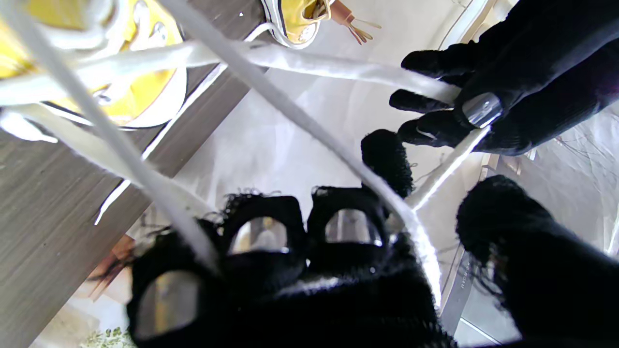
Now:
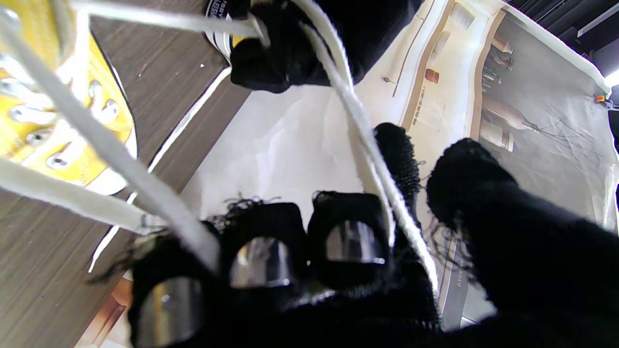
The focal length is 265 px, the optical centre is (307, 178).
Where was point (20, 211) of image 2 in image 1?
[31, 146]
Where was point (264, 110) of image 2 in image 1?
[290, 79]
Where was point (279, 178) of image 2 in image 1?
[295, 153]
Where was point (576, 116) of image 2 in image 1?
[601, 134]
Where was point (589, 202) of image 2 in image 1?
[600, 223]
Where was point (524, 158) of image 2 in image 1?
[545, 168]
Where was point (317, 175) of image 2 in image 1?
[335, 156]
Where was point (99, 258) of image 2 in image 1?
[107, 212]
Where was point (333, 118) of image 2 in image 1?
[359, 99]
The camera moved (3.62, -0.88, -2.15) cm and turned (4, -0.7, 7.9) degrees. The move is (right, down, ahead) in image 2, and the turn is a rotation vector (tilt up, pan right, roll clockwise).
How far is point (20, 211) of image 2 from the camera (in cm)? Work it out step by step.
Same point in image 1: (31, 146)
Lens distortion: too large to triangulate
Depth ≈ 18.5 cm
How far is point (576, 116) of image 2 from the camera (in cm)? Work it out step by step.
Same point in image 1: (601, 134)
Lens distortion: too large to triangulate
Depth ≈ 72.0 cm
